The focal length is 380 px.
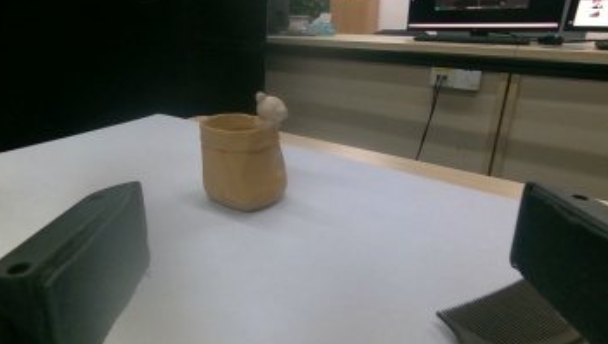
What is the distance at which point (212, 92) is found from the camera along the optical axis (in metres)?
1.507

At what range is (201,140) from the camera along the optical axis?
1.181ft

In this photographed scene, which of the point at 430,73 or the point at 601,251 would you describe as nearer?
the point at 601,251

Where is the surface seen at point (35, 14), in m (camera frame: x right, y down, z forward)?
(-0.748, -0.440, 1.016)

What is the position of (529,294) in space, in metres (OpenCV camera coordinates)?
(0.148, 0.081, 0.251)

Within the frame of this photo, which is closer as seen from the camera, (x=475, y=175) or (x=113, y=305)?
(x=113, y=305)

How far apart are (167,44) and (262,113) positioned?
1269mm

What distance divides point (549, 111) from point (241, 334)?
143.3 cm

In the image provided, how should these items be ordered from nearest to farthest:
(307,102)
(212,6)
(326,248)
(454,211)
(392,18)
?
(326,248) → (454,211) → (212,6) → (307,102) → (392,18)

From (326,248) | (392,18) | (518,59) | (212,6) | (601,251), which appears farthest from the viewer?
(392,18)

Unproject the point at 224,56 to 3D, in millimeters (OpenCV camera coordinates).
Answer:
(-310, -452, 1451)

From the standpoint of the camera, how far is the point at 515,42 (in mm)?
1451

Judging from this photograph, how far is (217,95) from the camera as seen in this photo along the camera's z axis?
59.23 inches

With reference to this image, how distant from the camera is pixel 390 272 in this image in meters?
0.276

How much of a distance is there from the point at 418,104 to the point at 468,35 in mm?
454

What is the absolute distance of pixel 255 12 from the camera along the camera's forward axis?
4.514 ft

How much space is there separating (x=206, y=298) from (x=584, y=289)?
0.222 m

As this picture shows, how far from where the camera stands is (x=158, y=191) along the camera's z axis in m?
0.396

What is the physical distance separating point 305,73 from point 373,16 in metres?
0.896

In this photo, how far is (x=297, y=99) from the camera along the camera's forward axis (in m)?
1.856

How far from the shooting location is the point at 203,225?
0.333 m

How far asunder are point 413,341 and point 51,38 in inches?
49.13

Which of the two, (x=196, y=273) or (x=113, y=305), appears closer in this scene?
(x=113, y=305)
